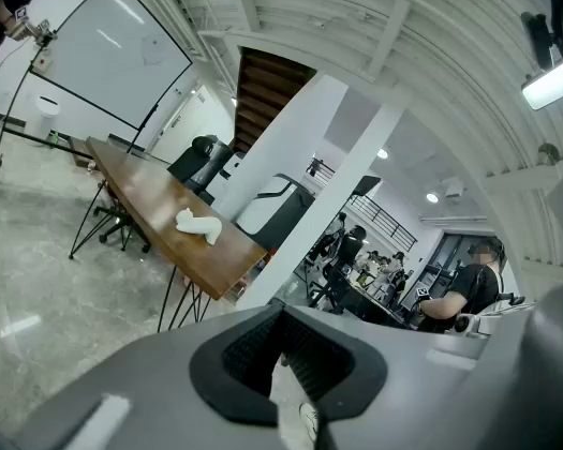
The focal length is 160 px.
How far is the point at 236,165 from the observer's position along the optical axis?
2.256m

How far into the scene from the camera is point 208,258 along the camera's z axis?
0.456 metres

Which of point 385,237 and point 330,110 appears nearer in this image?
point 330,110

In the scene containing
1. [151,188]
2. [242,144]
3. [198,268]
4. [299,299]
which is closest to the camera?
[198,268]

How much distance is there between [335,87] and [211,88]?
2.908 metres

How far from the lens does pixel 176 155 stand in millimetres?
3516

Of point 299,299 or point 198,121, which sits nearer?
point 299,299

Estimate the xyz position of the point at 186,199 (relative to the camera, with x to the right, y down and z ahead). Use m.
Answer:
(-0.509, -0.136, 0.787)

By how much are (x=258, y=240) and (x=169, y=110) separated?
11.322 ft

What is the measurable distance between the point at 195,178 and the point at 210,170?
282 mm

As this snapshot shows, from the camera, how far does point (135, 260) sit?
107.5 centimetres

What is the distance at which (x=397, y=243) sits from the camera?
6.520 metres

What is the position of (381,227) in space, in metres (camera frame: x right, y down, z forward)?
(4.487, 0.109, 6.620)

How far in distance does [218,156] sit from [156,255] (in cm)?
192.5

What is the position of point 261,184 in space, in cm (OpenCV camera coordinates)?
(-27.3, -54.1, 212.5)

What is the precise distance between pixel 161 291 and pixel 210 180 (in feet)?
6.650

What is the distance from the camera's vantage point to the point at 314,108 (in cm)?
199.8

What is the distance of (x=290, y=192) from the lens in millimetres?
1767

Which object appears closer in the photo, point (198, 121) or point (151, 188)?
point (151, 188)

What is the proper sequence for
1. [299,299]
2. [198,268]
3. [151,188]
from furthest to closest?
[299,299]
[151,188]
[198,268]

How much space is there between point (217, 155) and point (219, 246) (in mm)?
2486

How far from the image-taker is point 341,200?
4.196ft

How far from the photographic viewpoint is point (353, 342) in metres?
0.066
